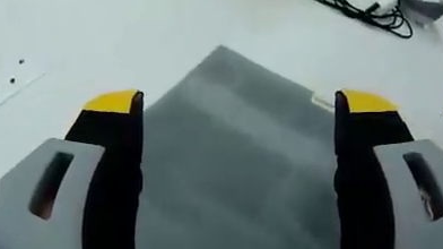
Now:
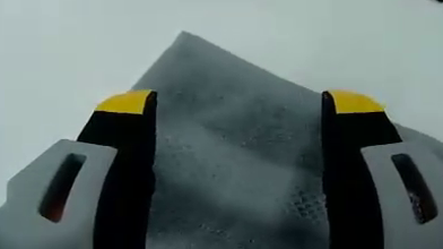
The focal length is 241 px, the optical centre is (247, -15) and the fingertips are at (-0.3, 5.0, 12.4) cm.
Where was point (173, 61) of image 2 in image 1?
[212, 63]
